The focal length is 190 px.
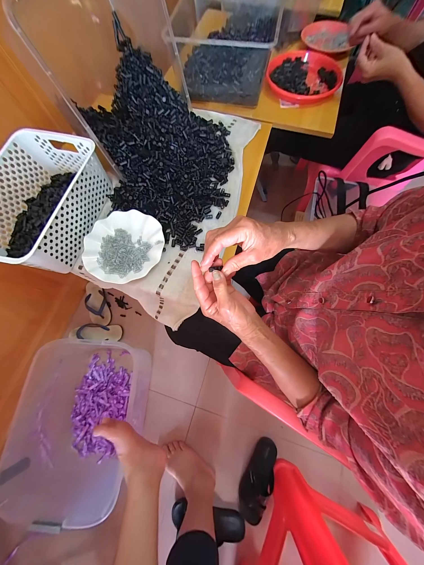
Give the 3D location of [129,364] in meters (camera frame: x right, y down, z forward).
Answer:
(-0.363, 0.360, 0.836)

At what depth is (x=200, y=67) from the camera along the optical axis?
56.6 cm

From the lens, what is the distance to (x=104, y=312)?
0.897 meters

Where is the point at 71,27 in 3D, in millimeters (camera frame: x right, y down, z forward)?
(-401, -728, 543)

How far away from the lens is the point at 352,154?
72.7 centimetres

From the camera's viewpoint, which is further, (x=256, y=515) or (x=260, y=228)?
(x=256, y=515)

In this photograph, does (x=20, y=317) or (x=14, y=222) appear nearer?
(x=14, y=222)

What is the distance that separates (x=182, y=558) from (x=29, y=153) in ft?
3.305

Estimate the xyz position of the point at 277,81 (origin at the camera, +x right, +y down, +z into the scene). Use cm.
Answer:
(21.2, -64.7, 61.4)

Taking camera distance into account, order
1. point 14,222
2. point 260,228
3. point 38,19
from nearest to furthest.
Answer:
point 260,228, point 14,222, point 38,19

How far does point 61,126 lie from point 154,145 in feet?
1.278

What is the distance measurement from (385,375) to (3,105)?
3.058 feet

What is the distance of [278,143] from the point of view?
0.734 m

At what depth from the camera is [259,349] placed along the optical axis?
33.0cm

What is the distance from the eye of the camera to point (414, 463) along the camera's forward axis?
158 millimetres

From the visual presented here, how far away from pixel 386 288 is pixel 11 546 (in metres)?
1.363

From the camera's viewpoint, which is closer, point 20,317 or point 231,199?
point 231,199

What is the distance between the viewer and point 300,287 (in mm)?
402

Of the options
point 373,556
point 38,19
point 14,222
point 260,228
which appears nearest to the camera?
point 260,228

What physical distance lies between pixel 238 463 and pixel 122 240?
901mm

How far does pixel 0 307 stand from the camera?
0.614m

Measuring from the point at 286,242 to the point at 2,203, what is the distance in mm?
621

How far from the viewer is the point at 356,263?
0.277 metres
